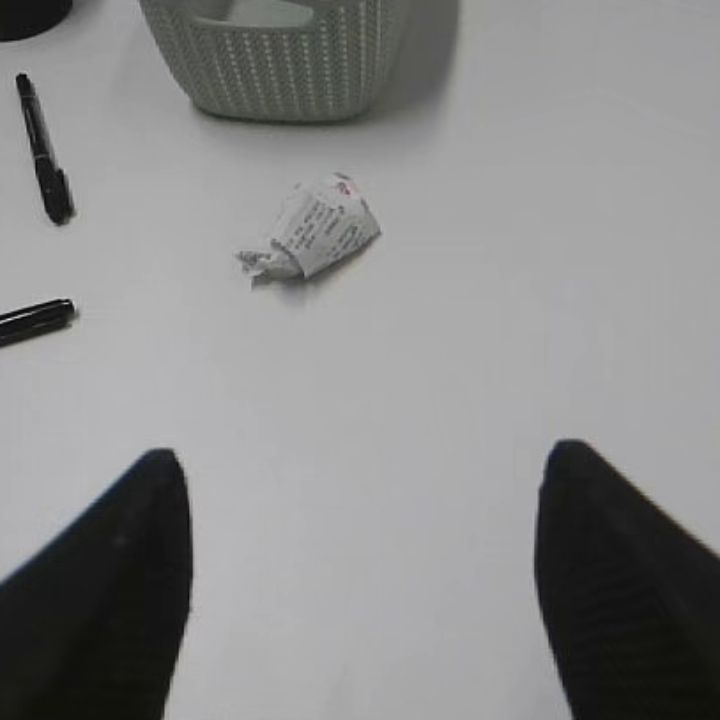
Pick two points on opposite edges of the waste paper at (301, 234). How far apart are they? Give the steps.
True size ≈ 7.3 cm
Opposite edges: (245, 268), (365, 198)
Size in pixels = √((365 - 245)² + (268 - 198)²) = 139 px
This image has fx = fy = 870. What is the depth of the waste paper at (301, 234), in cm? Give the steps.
Distance from the camera = focal length × true size / size in pixels = 870 × 7.3 / 139 = 45.7 cm
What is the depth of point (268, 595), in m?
0.34
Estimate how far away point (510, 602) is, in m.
0.34
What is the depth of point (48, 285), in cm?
44.8
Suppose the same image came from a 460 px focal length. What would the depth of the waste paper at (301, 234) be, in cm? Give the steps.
Distance from the camera = focal length × true size / size in pixels = 460 × 7.3 / 139 = 24.2 cm
